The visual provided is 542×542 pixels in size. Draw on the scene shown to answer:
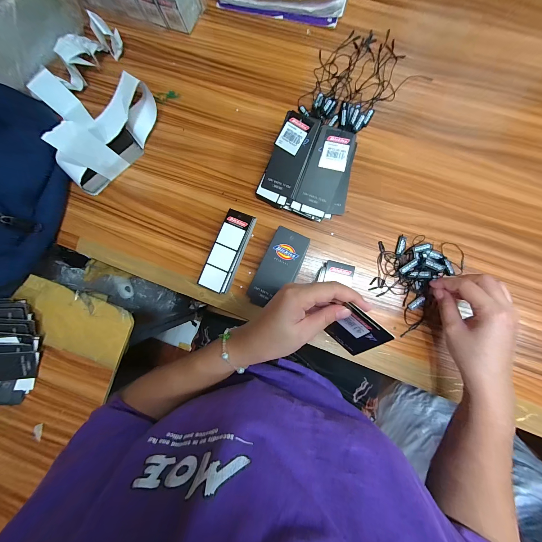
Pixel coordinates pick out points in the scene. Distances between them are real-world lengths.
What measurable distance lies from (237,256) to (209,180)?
0.138 m

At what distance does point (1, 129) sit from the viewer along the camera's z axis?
34.7 cm

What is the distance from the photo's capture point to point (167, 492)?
16.2 centimetres

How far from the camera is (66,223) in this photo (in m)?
0.385

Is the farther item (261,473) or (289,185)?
(289,185)

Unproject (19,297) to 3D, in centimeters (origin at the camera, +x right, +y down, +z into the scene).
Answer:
(-40.7, 4.3, 37.6)

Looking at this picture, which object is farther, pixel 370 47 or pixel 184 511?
pixel 370 47

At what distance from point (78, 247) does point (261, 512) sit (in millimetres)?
438

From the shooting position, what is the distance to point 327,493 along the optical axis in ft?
0.622

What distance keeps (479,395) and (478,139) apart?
13.74 inches

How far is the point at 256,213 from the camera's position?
1.176 feet

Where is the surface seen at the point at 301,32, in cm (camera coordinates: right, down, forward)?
(4.8, -38.1, 37.1)

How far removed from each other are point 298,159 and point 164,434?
1.164ft

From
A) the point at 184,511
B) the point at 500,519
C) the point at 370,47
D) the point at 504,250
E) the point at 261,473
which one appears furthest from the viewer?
the point at 370,47

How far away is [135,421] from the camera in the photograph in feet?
0.756

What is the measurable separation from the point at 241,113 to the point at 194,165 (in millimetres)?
112

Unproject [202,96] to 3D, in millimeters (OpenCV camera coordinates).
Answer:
(-113, -287, 381)

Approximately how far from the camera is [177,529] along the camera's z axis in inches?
5.54

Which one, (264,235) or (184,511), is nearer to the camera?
(184,511)

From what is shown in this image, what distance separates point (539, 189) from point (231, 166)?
448mm

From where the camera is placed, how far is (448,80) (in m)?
0.344

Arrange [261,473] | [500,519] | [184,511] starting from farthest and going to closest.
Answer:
1. [500,519]
2. [261,473]
3. [184,511]

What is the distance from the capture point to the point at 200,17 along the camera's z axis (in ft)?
1.267
